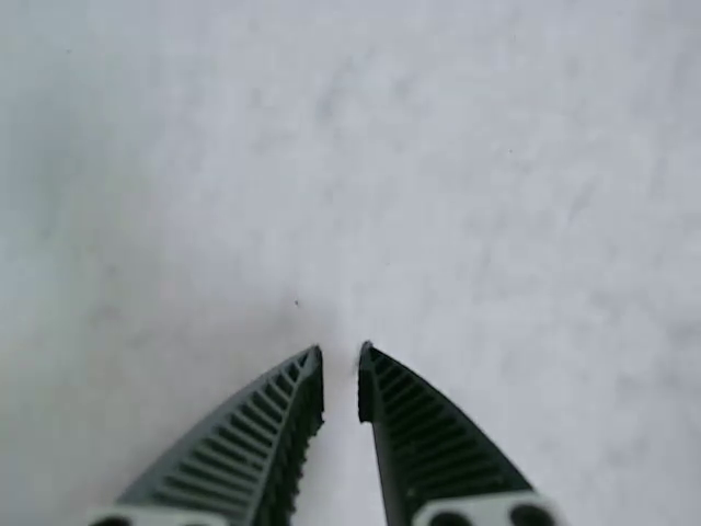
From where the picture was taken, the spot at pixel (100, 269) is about 152 mm away.
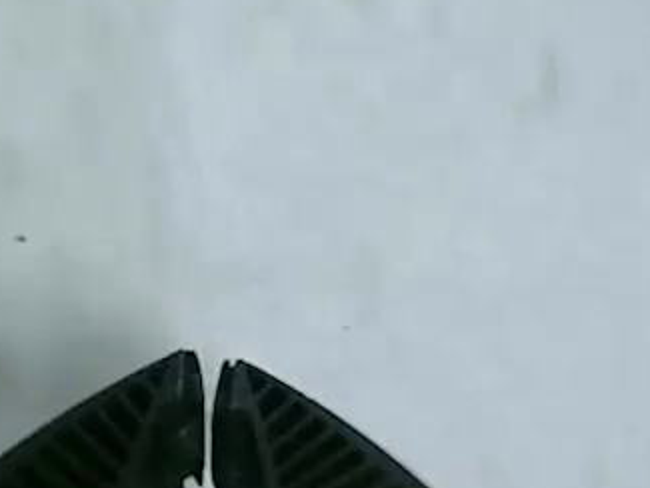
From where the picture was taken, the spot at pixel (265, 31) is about 146 mm away.
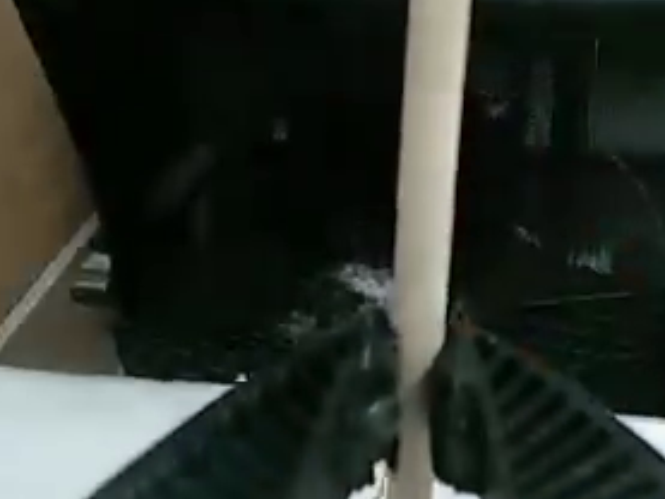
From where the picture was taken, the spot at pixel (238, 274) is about 711 mm away.
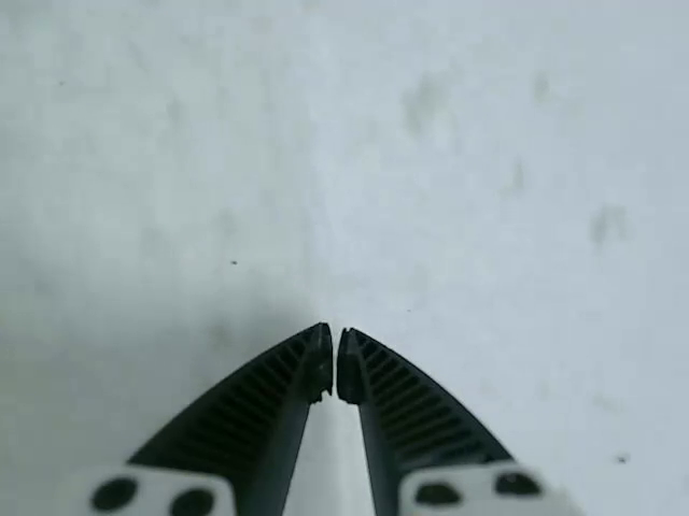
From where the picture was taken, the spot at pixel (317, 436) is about 136 mm away.
